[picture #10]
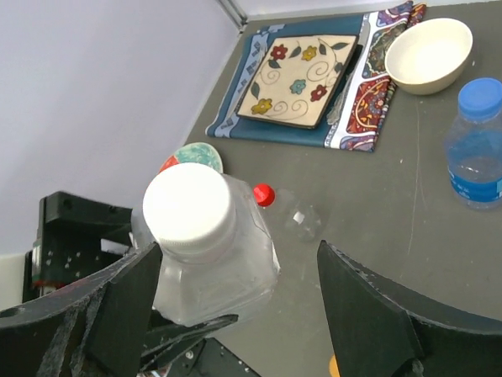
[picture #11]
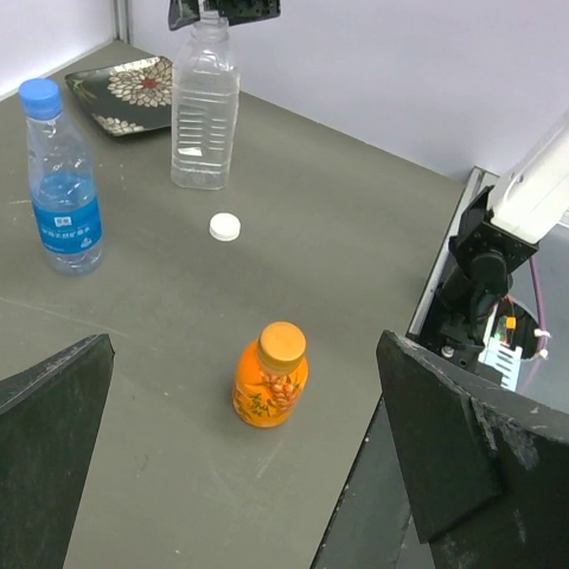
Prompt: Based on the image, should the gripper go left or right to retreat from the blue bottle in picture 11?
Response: Right.

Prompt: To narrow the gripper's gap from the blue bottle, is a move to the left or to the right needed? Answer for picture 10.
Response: Right.

